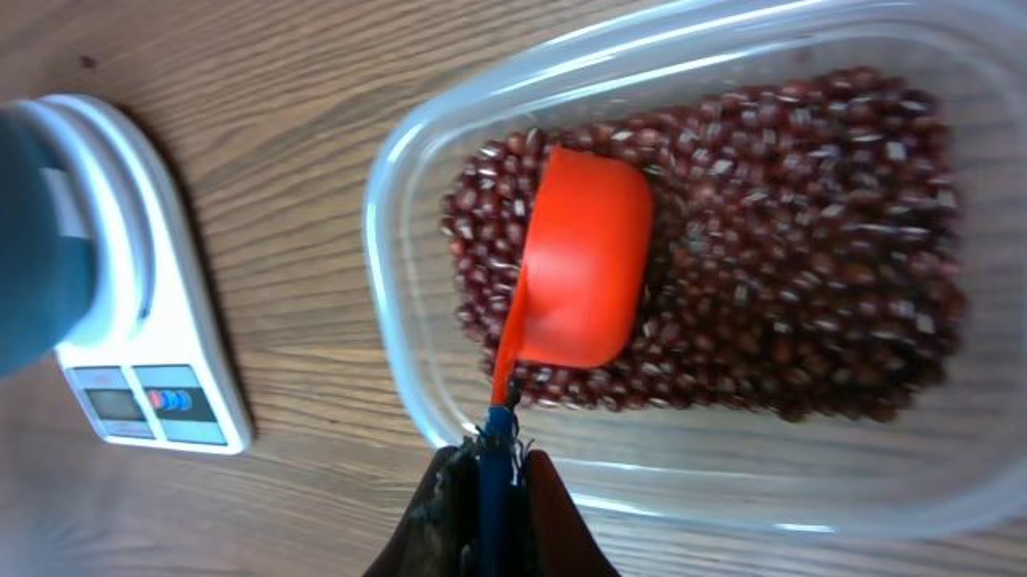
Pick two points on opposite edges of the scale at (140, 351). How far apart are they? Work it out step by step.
Physical span ≈ 21.6 cm
Edge pixels: (63, 94), (170, 447)
Span in the image = √((170 - 63)² + (447 - 94)²) = 369 px
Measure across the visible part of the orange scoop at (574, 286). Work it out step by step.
Physical span ≈ 3.4 cm
Edge pixels: (520, 273), (636, 302)
Span in the image = √((636 - 520)² + (302 - 273)²) = 120 px
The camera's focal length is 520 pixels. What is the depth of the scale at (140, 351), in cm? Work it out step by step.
Depth = focal length · physical span / span in the image = 520 · 21.6 / 369 = 30.4 cm
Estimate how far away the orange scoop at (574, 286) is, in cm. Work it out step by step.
Depth = focal length · physical span / span in the image = 520 · 3.4 / 120 = 14.7 cm
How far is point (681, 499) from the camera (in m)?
0.208
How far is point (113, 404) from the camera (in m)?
0.346
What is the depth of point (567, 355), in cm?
14.5
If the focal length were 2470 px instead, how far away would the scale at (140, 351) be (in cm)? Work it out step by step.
Depth = focal length · physical span / span in the image = 2470 · 21.6 / 369 = 144.6 cm
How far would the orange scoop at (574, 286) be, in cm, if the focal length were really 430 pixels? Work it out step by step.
Depth = focal length · physical span / span in the image = 430 · 3.4 / 120 = 12.2 cm
